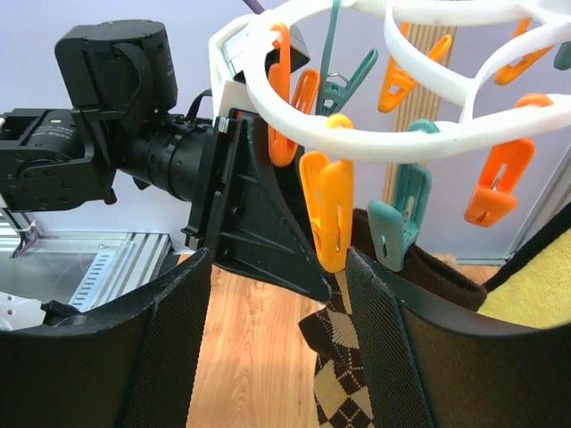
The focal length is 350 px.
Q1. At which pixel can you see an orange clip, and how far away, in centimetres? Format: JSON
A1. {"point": [325, 210], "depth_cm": 15.5}

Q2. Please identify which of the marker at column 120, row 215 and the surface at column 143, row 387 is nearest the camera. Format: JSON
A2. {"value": null}

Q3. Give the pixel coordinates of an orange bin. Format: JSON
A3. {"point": null}

